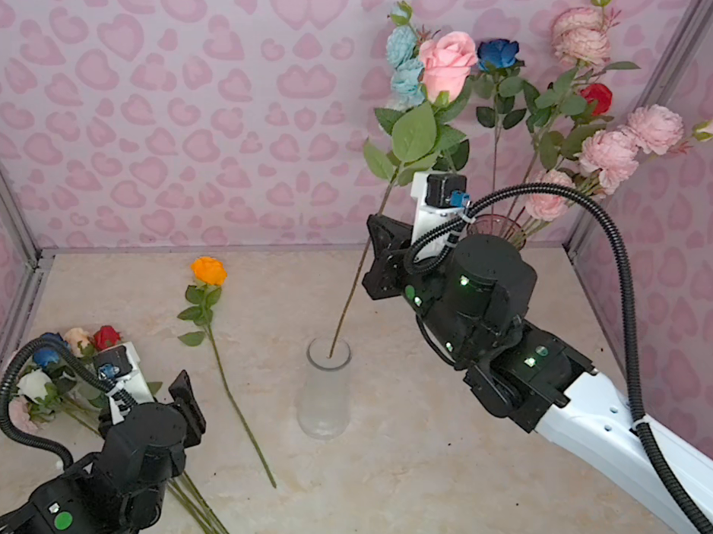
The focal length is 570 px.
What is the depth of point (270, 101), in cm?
101.5
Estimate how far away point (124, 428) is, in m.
0.513
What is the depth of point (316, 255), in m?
1.225
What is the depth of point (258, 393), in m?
1.007
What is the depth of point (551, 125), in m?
0.908
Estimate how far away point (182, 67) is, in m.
0.962
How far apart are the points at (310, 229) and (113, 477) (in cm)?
82.3
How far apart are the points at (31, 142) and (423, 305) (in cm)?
83.7
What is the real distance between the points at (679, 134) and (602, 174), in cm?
10.8
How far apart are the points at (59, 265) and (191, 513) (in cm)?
62.0
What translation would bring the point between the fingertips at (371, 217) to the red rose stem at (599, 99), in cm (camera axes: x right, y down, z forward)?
40.3, -22.1, 22.9
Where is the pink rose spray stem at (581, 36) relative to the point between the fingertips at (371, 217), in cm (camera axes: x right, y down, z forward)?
33.4, -28.7, 15.4
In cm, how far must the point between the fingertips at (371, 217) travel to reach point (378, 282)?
11.1
